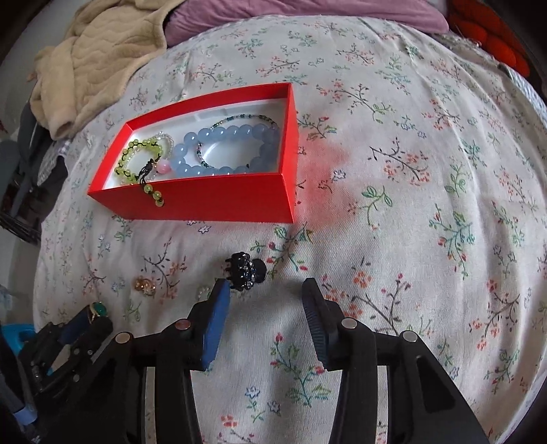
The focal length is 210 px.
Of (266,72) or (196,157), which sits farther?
(266,72)

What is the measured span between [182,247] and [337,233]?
122mm

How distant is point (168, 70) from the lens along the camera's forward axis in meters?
0.281

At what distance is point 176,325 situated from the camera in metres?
0.075

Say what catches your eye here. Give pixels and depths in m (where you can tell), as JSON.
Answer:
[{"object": "black beaded hair clip", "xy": [246, 271], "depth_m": 0.139}, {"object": "red box", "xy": [218, 202], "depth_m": 0.136}, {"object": "beige blanket", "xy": [102, 57]}]

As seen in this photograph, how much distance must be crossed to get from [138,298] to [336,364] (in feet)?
0.561

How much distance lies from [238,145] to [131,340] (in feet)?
0.460

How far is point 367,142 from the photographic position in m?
0.160

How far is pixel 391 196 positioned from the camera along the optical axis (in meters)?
0.136

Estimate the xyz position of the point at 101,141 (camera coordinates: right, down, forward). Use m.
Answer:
(-0.379, -0.205, 0.332)

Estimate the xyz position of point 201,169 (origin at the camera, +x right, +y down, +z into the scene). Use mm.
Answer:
(-47, -43, 139)

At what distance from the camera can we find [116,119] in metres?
0.324

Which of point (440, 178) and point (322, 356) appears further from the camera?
point (440, 178)

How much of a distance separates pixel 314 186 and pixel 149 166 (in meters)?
0.133

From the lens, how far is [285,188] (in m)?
0.115

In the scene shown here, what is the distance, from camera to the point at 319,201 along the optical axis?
0.153m

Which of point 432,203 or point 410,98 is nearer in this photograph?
point 432,203

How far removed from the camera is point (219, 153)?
0.149m
